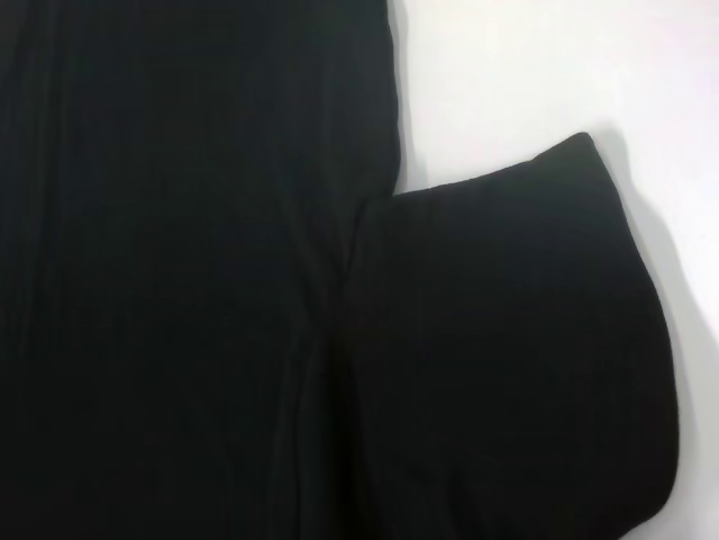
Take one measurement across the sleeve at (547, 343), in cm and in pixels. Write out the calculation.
Physical span ~ 11.0 cm
Opposite edges: (342, 373), (667, 327)
Apparent span = sqrt((667 - 342)**2 + (373 - 327)**2) = 328 px
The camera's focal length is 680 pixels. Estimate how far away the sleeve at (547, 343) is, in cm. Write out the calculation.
Depth = focal length * physical span / apparent span = 680 * 11.0 / 328 = 22.8 cm
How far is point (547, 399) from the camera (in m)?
0.206
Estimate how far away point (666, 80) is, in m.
0.215
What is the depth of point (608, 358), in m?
0.200
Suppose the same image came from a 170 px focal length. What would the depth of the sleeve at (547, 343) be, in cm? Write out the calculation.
Depth = focal length * physical span / apparent span = 170 * 11.0 / 328 = 5.7 cm
